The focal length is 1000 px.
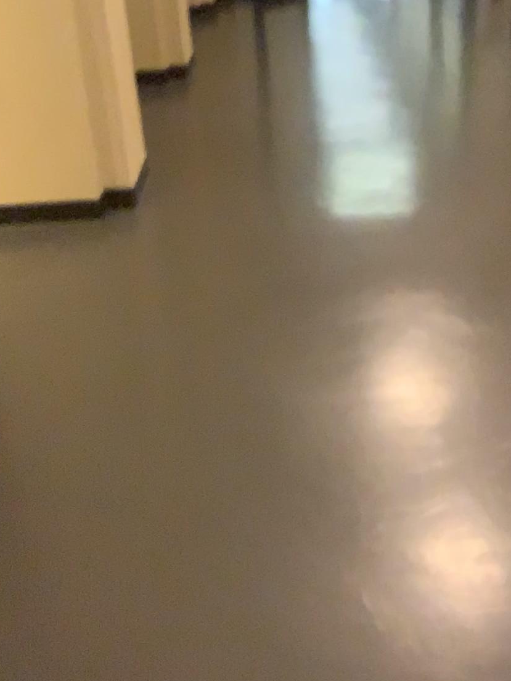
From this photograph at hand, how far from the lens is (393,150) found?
4.85 metres

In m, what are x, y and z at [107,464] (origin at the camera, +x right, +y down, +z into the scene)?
(-0.38, 0.32, 2.57)

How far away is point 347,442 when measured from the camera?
2574 millimetres

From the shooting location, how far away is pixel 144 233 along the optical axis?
4137 mm

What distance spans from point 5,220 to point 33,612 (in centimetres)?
263

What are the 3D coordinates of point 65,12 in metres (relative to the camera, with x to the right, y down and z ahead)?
(-0.76, -1.31, 4.00)

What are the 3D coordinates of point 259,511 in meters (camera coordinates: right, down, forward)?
(0.01, 0.40, 2.34)

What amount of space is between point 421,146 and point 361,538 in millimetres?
3057

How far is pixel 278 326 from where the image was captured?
323 centimetres

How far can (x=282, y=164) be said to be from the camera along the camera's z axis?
4792mm

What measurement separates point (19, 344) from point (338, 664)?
175 cm

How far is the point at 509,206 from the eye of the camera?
4079 millimetres

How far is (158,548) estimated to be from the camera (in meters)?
2.25

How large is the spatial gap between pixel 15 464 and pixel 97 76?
212 cm

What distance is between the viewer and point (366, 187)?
444cm

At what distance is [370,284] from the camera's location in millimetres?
3476
